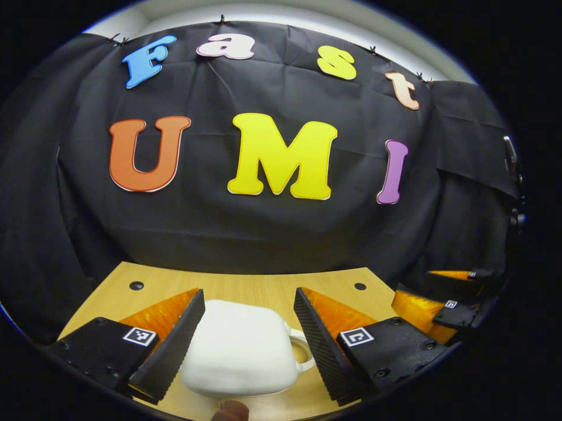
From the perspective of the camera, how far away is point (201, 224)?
60.7 centimetres

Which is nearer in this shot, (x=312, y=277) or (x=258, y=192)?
(x=258, y=192)

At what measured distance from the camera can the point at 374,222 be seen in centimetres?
76.8

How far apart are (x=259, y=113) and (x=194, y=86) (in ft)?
0.875

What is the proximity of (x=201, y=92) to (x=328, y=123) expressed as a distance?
46.4cm

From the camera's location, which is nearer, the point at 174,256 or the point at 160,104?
the point at 160,104

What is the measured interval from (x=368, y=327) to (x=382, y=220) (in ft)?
2.692

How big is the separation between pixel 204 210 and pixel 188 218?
0.072 meters

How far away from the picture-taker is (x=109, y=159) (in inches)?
17.40

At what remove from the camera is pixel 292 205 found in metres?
0.648

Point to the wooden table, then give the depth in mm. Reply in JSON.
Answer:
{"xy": [244, 286], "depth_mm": 628}

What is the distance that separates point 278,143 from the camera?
577 millimetres

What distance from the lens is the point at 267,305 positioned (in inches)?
21.69

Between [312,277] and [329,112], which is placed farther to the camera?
[312,277]

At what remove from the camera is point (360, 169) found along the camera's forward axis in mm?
676

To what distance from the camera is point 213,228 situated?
0.621 metres

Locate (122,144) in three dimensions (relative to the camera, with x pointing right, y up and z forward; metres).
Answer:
(-0.551, 0.280, 0.446)

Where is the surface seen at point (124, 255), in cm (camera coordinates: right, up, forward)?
(-64.6, -21.5, 55.9)
